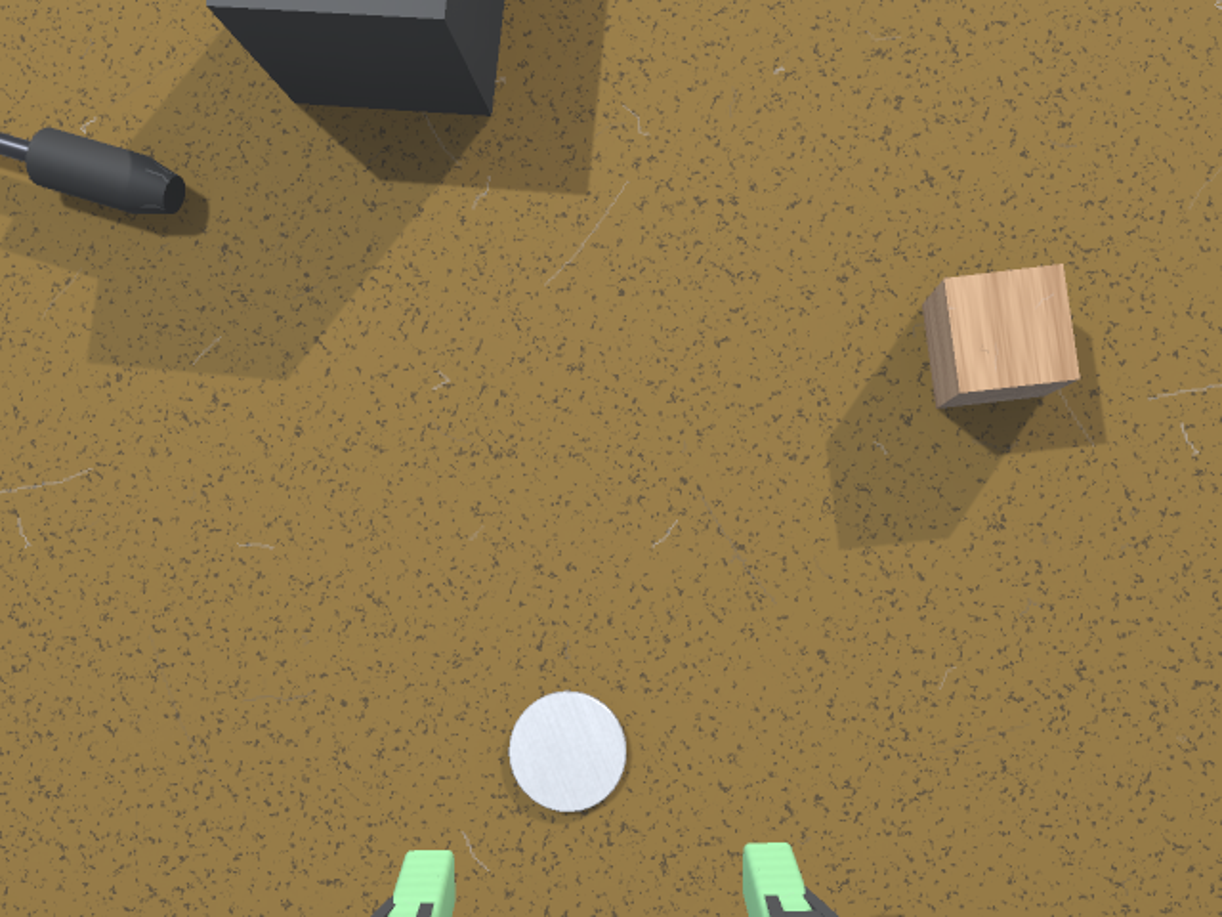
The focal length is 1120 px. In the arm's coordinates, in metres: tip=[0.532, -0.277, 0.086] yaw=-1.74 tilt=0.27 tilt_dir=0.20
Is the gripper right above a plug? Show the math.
Plug: pixel (96, 172)
Going straight down, the gripper lands at: (623, 803)
Error right in the image ≈ -0.092 m
Error up in the image ≈ 0.113 m
Image right, in the arm's axes = (cos(yaw), sin(yaw)) = (cos(-1.74), sin(-1.74)) = (-0.168, -0.986)
Image up, in the arm's axes = (-sin(yaw), cos(yaw)) = (0.986, -0.168)
Move = error right × image right + error up × image up = -0.092 × (-0.168, -0.986) + 0.113 × (0.986, -0.168) = (0.127, 0.072) m
New position = tip + move = (0.532, -0.277) + (0.127, 0.072) = (0.659, -0.205) m
Length of the move = √(0.127² + 0.072²) = 0.146 m
Lined up (within 0.02 m)? 0.146 ≥ 0.02, so no
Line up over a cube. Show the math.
Cube: pixel (999, 337)
Going straight down, the gripper lands at: (623, 803)
Error right in the image ≈ 0.062 m
Error up in the image ≈ 0.077 m
Image right, in the arm's axes = (cos(yaw), sin(yaw)) = (cos(-1.74), sin(-1.74)) = (-0.168, -0.986)
Image up, in the arm's axes = (-sin(yaw), cos(yaw)) = (0.986, -0.168)
Move = error right × image right + error up × image up = 0.062 × (-0.168, -0.986) + 0.077 × (0.986, -0.168) = (0.066, -0.074) m
New position = tip + move = (0.532, -0.277) + (0.066, -0.074) = (0.598, -0.351) m
Length of the move = √(0.066² + (-0.074)²) = 0.099 m
Lined up before the move (within 0.02 m)? 0.099 ≥ 0.02, so no
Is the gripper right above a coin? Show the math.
Coin: pixel (568, 751)
Going straight down, the gripper lands at: (623, 803)
Error right in the image ≈ -0.010 m
Error up in the image ≈ 0.009 m
Image right, in the arm's axes = (cos(yaw), sin(yaw)) = (cos(-1.74), sin(-1.74)) = (-0.168, -0.986)
Image up, in the arm's axes = (-sin(yaw), cos(yaw)) = (0.986, -0.168)
Move = error right × image right + error up × image up = -0.010 × (-0.168, -0.986) + 0.009 × (0.986, -0.168) = (0.011, 0.008) m
New position = tip + move = (0.532, -0.277) + (0.011, 0.008) = (0.543, -0.269) m
Length of the move = √(0.011² + 0.008²) = 0.014 m
Lined up (within 0.02 m)? 0.014 < 0.02, so yes
